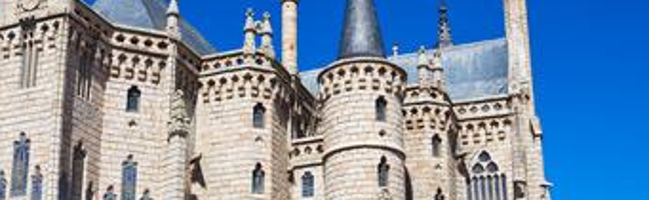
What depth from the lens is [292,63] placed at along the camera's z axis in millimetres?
44912

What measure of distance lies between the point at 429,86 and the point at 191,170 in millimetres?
10847

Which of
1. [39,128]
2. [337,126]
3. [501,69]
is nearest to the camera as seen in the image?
[39,128]

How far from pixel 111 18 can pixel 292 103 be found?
7.24 meters

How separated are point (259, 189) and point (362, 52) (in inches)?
262

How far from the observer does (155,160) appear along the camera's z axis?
125 ft

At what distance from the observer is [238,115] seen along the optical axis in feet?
132

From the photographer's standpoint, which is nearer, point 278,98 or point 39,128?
point 39,128

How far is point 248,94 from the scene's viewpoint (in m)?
40.5

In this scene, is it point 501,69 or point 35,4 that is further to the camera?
point 501,69

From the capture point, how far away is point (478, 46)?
188 ft

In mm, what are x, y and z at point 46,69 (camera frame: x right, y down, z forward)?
(-8356, -914, 35310)

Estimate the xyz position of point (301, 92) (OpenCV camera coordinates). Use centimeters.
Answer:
(-88, -29, 4461)

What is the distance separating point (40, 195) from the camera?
1327 inches

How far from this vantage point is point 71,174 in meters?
35.1

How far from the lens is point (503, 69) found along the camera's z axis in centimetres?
5462

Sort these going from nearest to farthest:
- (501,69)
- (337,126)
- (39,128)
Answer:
(39,128) → (337,126) → (501,69)

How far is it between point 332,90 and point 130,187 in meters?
8.56

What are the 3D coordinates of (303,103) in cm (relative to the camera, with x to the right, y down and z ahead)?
(-81, 15, 4473)

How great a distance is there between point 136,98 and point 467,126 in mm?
17135

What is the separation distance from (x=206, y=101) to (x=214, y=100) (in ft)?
0.97

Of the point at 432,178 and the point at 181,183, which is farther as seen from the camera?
the point at 432,178

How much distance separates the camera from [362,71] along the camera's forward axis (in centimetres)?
4145
